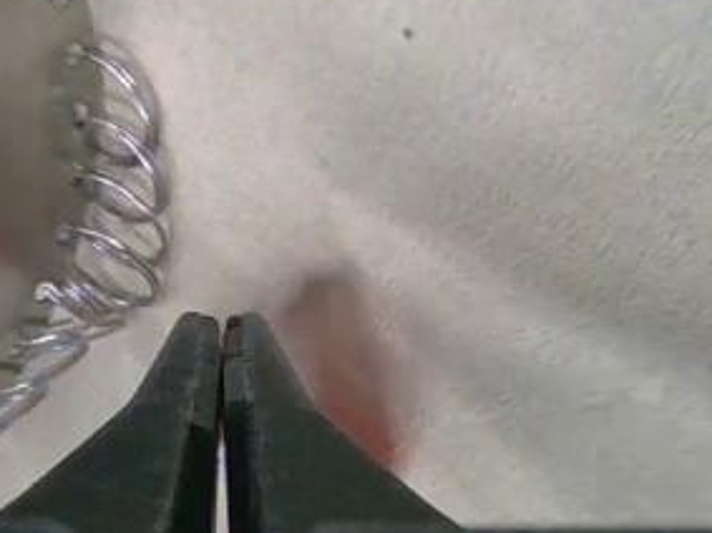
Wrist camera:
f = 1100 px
the spot at pixel (461, 219) distance from viewpoint	15.8 cm
the spot at pixel (406, 240) observed depth	16.5 cm
the spot at pixel (51, 225)-the spot at pixel (622, 217) closer to camera	The spot at pixel (622, 217)
camera depth of the spot at pixel (600, 466)	16.5 cm
range to the spot at pixel (255, 43)	16.3 cm
estimated depth of the spot at pixel (491, 521)	18.3 cm
